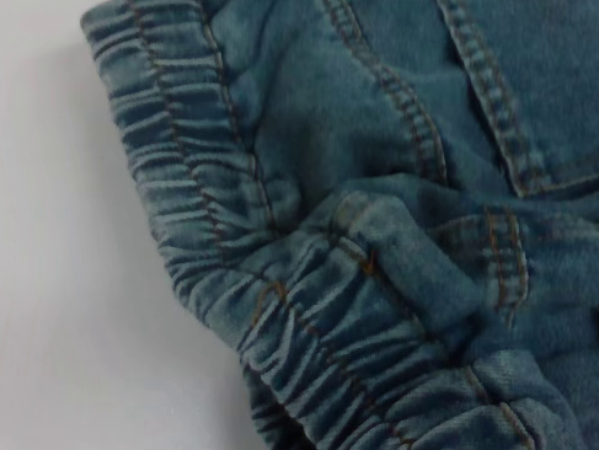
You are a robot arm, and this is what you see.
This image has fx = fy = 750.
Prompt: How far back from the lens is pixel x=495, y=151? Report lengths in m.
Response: 0.267 metres

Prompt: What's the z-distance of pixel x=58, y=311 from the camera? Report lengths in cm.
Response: 26.2 centimetres

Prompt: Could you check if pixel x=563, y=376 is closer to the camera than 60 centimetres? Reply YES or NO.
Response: YES

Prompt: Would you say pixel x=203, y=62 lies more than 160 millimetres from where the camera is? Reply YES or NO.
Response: YES

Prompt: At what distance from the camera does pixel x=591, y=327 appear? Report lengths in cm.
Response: 25.2 centimetres

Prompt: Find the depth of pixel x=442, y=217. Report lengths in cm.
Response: 25.8 centimetres

